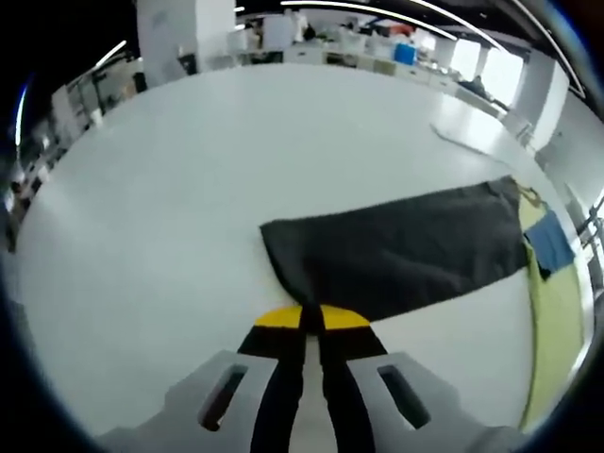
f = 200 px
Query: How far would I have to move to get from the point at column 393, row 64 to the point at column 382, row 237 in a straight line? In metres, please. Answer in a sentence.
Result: As the crow flies, the point at column 393, row 64 to the point at column 382, row 237 is 2.305 m.
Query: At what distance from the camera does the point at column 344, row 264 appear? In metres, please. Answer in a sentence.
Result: The depth of the point at column 344, row 264 is 0.142 m.
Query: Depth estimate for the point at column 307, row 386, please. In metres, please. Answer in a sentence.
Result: Looking through the camera, the point at column 307, row 386 is about 0.092 m away.
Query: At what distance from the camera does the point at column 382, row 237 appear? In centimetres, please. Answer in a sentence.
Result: From the lens, the point at column 382, row 237 is about 15.9 cm away.
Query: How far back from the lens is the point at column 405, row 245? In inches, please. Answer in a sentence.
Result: The camera is separated from the point at column 405, row 245 by 6.1 in.
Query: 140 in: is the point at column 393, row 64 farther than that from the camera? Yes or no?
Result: No
